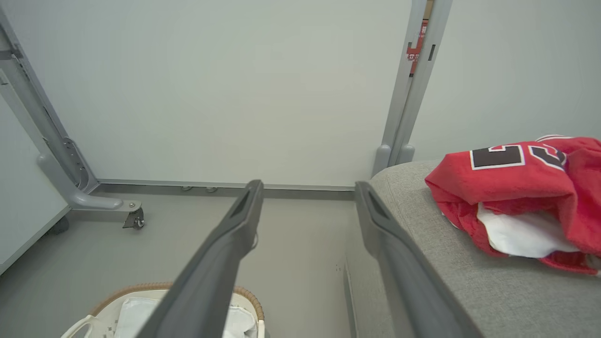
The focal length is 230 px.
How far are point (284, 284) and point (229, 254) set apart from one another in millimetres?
550

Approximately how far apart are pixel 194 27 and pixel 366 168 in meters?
0.576

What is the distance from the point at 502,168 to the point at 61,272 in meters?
0.957

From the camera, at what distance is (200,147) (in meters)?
0.695

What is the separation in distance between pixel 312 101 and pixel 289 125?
0.089 m

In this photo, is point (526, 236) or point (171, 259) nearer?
point (526, 236)

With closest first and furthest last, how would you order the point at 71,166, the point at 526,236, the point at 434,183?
the point at 526,236 < the point at 434,183 < the point at 71,166

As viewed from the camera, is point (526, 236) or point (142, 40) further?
point (142, 40)

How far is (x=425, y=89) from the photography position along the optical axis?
57.3cm

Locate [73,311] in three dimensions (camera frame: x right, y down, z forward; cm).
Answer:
(-53.9, 29.8, 51.1)

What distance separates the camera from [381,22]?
49.6cm

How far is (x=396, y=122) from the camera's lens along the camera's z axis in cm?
62.8

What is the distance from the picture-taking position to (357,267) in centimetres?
39.2

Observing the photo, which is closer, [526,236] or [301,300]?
[526,236]

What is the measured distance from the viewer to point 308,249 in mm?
660

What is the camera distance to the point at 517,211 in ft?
0.704

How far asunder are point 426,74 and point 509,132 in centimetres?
31.1

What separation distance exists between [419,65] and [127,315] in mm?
813

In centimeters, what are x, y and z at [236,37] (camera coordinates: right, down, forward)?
(-14.8, -34.3, 52.4)

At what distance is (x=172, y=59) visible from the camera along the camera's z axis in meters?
0.557

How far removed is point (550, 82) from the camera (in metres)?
0.541

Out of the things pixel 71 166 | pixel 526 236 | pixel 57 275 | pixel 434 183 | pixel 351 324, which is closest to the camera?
pixel 526 236

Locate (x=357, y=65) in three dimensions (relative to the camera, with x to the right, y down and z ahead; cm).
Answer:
(13.5, -28.9, 54.8)
